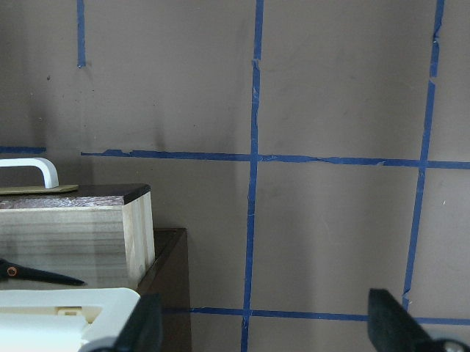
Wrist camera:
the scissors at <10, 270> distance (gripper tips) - 305 mm
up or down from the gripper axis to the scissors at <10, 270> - down
